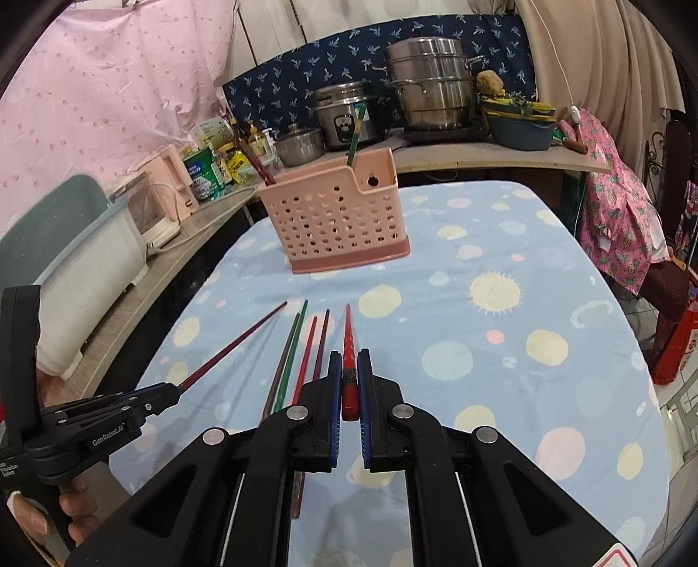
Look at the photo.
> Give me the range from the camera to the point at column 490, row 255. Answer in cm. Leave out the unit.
33.4
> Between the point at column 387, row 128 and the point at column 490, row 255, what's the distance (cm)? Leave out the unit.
105.4
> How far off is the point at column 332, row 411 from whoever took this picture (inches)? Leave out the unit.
3.1
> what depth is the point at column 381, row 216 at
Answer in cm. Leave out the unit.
35.0
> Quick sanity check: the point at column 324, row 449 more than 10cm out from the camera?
no
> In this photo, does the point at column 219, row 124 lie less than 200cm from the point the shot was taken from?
yes
